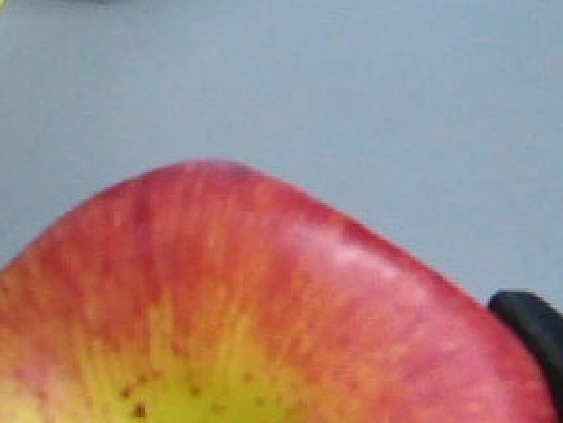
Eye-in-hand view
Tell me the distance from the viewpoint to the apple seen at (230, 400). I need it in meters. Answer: 0.091
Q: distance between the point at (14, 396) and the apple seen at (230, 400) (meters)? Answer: 0.020
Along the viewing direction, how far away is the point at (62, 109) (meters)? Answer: 1.448
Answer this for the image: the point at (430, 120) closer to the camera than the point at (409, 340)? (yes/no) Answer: No
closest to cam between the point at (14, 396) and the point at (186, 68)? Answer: point at (14, 396)
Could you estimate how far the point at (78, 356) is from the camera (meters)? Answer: 0.092
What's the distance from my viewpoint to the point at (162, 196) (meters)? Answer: 0.102
